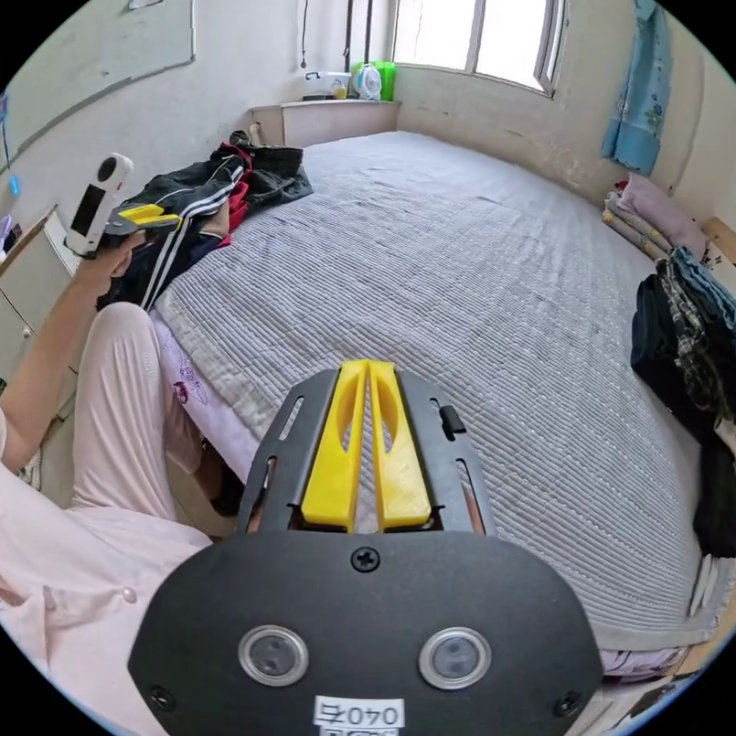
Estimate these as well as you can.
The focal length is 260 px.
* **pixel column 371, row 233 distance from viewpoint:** 530 mm
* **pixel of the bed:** column 496, row 296
